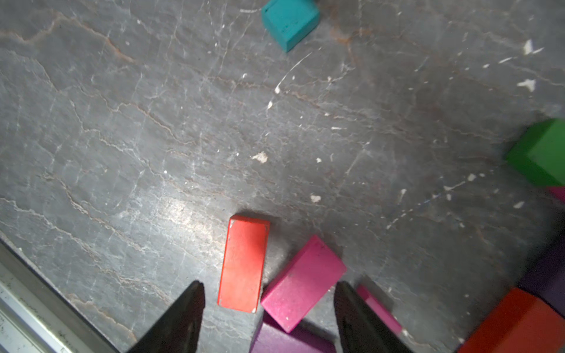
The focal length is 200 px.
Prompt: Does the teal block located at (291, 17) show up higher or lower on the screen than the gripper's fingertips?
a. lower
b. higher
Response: b

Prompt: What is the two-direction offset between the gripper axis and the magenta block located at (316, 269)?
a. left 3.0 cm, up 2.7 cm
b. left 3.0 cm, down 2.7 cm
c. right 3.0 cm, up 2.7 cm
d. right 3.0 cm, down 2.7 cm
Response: d

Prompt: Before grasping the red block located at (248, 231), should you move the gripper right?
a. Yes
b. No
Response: b

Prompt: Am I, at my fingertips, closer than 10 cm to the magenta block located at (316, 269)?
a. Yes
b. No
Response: a

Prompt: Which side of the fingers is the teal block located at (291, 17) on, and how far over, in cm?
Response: Right 1.2 cm.

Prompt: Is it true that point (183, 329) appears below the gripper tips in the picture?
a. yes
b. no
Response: a

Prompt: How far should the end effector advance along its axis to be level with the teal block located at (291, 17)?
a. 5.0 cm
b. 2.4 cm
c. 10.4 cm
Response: c

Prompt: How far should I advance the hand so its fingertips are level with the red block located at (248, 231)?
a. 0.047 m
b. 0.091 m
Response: a

